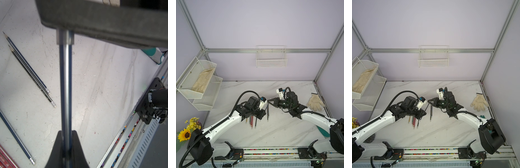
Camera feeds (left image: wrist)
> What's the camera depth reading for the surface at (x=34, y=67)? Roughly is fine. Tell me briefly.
Around 230 mm.
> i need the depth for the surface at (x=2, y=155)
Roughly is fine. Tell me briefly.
About 173 mm.
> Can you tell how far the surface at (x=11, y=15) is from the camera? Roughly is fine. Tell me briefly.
219 mm.
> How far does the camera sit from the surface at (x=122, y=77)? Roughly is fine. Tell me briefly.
It's roughly 384 mm from the lens.
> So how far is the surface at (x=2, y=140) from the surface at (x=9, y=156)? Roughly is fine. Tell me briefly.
It comes to 35 mm.
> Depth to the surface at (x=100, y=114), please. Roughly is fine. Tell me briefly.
That's 310 mm.
